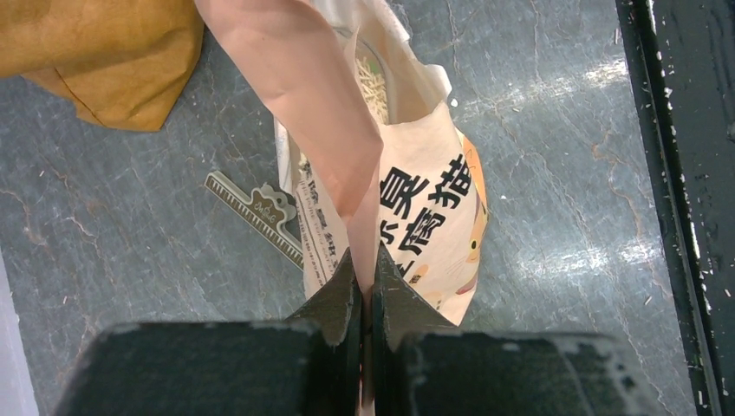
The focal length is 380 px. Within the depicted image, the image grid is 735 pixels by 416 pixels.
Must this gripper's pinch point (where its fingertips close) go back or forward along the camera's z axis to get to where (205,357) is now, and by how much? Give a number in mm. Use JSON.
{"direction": "back", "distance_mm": 117}

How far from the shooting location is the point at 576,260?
338mm

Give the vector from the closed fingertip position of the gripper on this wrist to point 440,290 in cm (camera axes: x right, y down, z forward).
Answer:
(4.6, 3.5, 9.7)

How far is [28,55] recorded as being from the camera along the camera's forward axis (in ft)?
0.831

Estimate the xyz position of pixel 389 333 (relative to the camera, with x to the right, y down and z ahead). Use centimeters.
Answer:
(0.3, 2.3, 6.9)

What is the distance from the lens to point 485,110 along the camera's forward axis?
0.344 meters

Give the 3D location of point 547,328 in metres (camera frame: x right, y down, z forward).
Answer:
(0.161, 0.111, 0.345)

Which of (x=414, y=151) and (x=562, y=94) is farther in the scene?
(x=562, y=94)

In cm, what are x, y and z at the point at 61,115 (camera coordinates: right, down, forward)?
(-35.4, -10.6, 42.1)

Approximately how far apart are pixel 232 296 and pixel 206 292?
3.1 cm

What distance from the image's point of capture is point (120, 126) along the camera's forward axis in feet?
1.273

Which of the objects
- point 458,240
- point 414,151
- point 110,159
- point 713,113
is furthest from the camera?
point 110,159

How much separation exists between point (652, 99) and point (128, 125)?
50.0 centimetres

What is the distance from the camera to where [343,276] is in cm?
10.9

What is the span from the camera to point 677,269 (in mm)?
325

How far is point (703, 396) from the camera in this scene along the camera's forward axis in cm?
32.8

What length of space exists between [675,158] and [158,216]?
19.94 inches

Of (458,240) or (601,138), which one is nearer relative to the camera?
(458,240)

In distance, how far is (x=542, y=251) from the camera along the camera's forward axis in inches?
13.48

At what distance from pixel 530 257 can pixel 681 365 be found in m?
0.159

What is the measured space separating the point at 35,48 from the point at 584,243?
0.450 metres

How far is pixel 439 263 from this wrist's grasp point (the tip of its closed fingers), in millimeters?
83

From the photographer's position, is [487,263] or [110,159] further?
[110,159]

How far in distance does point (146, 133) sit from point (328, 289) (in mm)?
398

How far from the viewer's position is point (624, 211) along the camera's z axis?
1.078 feet

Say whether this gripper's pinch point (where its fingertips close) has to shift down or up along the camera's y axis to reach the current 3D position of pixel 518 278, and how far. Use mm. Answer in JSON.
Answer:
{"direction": "down", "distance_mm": 46}

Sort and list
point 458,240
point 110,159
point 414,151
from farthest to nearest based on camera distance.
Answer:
1. point 110,159
2. point 458,240
3. point 414,151
